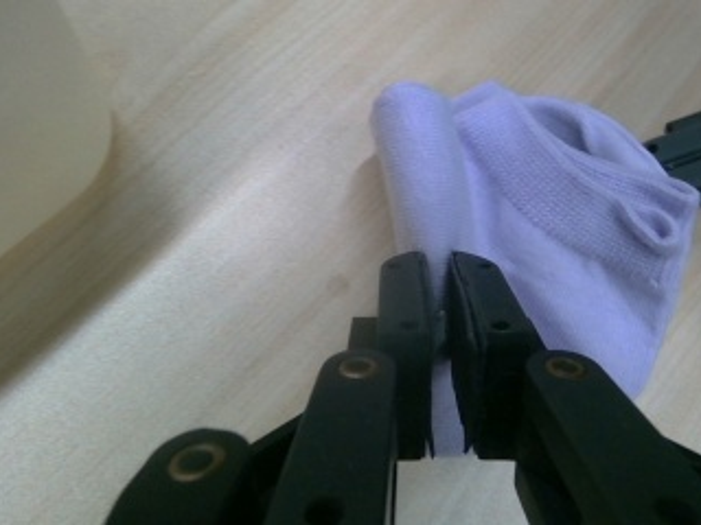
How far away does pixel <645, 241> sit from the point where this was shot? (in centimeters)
10.1 cm
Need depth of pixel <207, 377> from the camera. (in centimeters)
12.7 cm
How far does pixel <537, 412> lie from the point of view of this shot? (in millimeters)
63 mm
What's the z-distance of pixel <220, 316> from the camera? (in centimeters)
13.0 cm
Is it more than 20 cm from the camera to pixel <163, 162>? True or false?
false
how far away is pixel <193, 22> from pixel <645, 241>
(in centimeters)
13.5 cm
